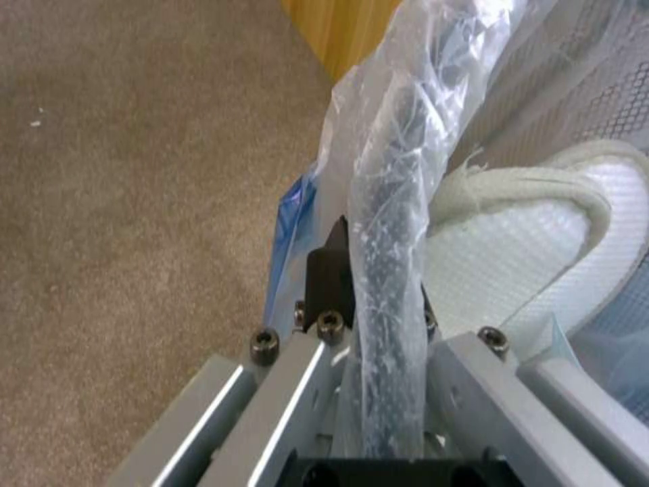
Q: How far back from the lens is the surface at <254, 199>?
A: about 52.5 cm
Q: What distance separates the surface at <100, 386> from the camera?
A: about 37.6 cm
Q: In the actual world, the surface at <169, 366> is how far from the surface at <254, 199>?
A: about 22.2 cm
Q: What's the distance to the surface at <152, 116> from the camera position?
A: about 55.3 cm
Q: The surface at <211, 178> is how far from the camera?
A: about 52.5 cm
